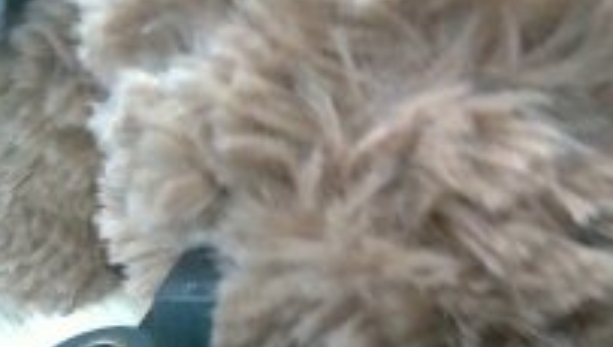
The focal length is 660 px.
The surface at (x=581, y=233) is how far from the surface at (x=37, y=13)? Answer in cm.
12.0

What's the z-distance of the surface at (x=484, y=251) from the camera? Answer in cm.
6.5

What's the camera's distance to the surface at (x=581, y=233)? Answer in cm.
6.4

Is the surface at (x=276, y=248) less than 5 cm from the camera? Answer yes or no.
No.

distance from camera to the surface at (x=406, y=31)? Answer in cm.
6.9

